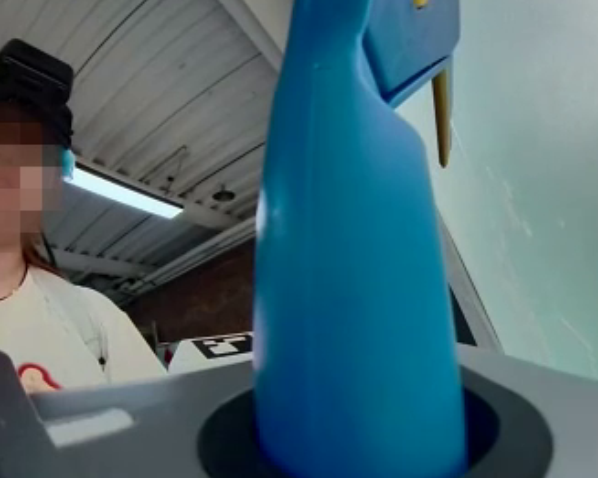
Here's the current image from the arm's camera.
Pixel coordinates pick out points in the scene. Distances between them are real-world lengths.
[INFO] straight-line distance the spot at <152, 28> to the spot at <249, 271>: 2.701 m.
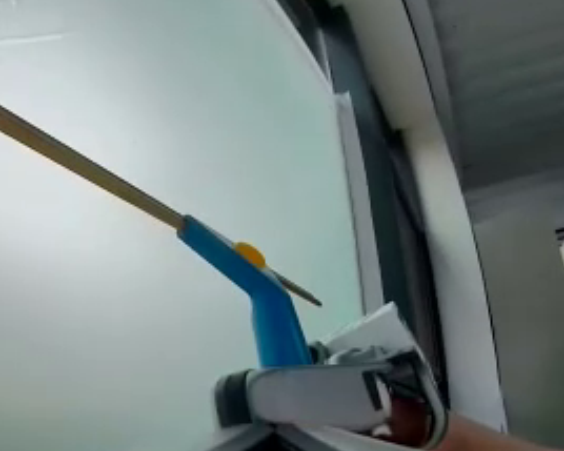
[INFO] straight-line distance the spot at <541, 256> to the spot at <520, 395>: 0.653 m.
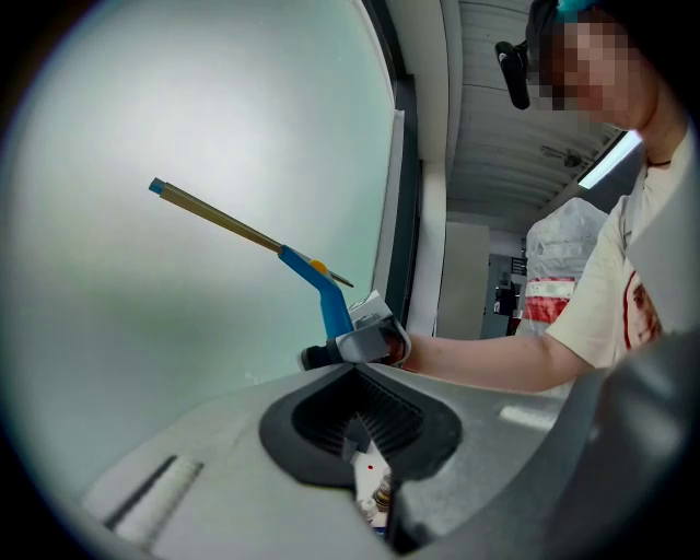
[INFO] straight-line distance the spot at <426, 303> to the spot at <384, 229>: 0.992 m.
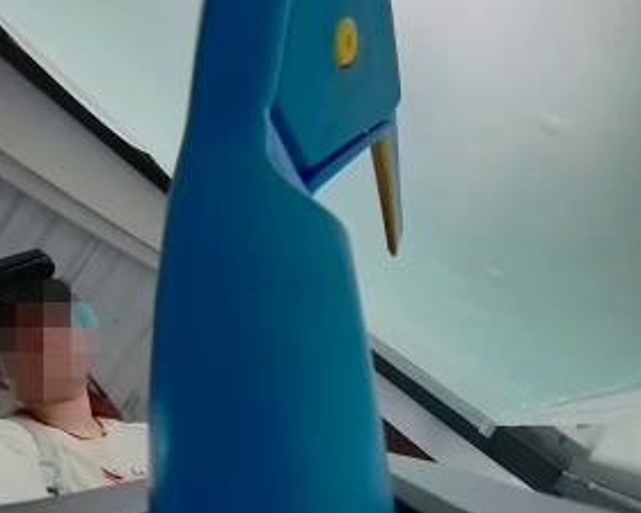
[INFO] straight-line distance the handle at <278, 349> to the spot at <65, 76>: 1.020 m.
